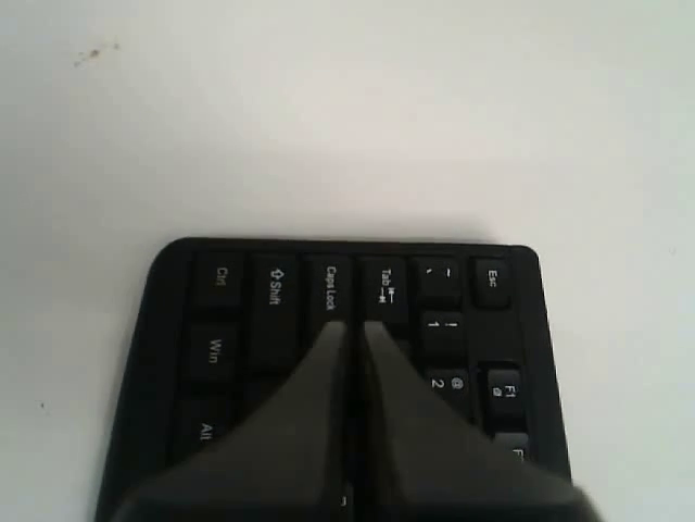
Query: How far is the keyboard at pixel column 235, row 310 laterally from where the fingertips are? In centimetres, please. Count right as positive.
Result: -3.8
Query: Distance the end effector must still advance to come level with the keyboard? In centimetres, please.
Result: 5.6
